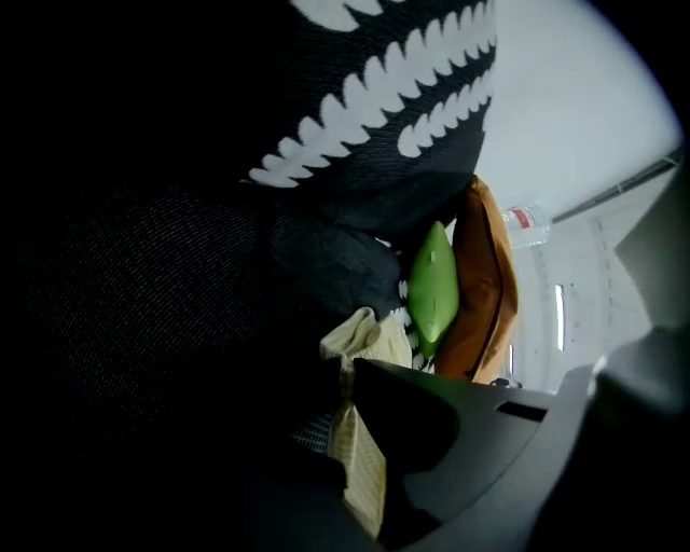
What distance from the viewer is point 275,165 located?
0.100 meters

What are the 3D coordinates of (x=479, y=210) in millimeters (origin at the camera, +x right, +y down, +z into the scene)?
(283, -144, 270)

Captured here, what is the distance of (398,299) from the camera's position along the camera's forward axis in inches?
13.60

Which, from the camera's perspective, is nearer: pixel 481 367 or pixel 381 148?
pixel 381 148

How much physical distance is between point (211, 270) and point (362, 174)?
0.471ft

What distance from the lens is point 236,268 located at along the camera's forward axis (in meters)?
0.092

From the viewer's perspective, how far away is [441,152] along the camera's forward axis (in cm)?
14.2

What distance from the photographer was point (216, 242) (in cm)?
8.1

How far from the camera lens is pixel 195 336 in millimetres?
65

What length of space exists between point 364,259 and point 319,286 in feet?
0.380

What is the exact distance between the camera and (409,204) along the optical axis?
233 mm

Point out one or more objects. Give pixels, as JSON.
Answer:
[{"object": "yellow cloth", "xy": [361, 454]}]

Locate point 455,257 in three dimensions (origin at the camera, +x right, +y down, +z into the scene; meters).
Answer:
(0.279, -0.057, 0.361)

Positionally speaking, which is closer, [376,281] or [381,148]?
[381,148]

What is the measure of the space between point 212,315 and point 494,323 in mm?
392

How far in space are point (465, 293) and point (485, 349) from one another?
13.9cm

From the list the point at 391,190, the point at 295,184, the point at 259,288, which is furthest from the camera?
the point at 391,190

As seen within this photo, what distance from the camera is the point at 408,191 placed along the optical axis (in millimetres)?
196
